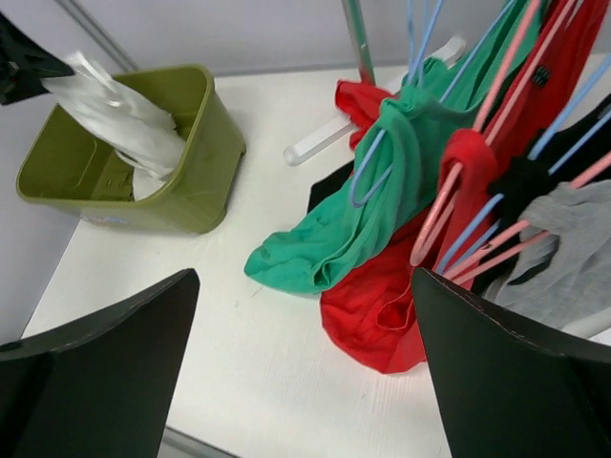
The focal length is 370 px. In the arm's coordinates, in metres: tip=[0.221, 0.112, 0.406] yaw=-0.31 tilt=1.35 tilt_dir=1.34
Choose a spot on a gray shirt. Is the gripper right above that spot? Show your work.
Gray shirt: at (576, 243)
Going straight down, the gripper lands at: (400, 369)
Error right in the picture ≈ 0.152 m
Error up in the picture ≈ 0.062 m
Picture right, in the arm's axes = (cos(yaw), sin(yaw)) = (cos(-0.31), sin(-0.31)) = (0.952, -0.305)
Picture up, in the arm's axes = (-sin(yaw), cos(yaw)) = (0.305, 0.952)
Move = error right * picture right + error up * picture up = 0.152 * (0.952, -0.305) + 0.062 * (0.305, 0.952) = (0.164, 0.013) m
Goal = tip + move = (0.221, 0.112) + (0.164, 0.013) = (0.385, 0.125) m
Distance to move = sqrt(0.164^2 + 0.013^2) = 0.165 m
Lined up (within 0.02 m)? 0.165 >= 0.02, so no
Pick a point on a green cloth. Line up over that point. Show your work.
Green cloth: at (323, 262)
Going straight down, the gripper lands at: (400, 369)
Error right in the picture ≈ -0.071 m
Error up in the picture ≈ 0.118 m
Picture right, in the arm's axes = (cos(yaw), sin(yaw)) = (cos(-0.31), sin(-0.31)) = (0.952, -0.305)
Picture up, in the arm's axes = (-sin(yaw), cos(yaw)) = (0.305, 0.952)
Move = error right * picture right + error up * picture up = -0.071 * (0.952, -0.305) + 0.118 * (0.305, 0.952) = (-0.032, 0.134) m
Goal = tip + move = (0.221, 0.112) + (-0.032, 0.134) = (0.189, 0.246) m
Distance to move = sqrt((-0.032)^2 + 0.134^2) = 0.138 m
Lined up already (within 0.02 m)? 0.138 >= 0.02, so no
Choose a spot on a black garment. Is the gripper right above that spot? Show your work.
Black garment: at (527, 180)
Going straight down, the gripper lands at: (400, 369)
Error right in the picture ≈ 0.103 m
Error up in the picture ≈ 0.060 m
Picture right, in the arm's axes = (cos(yaw), sin(yaw)) = (cos(-0.31), sin(-0.31)) = (0.952, -0.305)
Picture up, in the arm's axes = (-sin(yaw), cos(yaw)) = (0.305, 0.952)
Move = error right * picture right + error up * picture up = 0.103 * (0.952, -0.305) + 0.060 * (0.305, 0.952) = (0.116, 0.026) m
Goal = tip + move = (0.221, 0.112) + (0.116, 0.026) = (0.337, 0.138) m
Distance to move = sqrt(0.116^2 + 0.026^2) = 0.119 m
Lined up (within 0.02 m)? 0.119 >= 0.02, so no
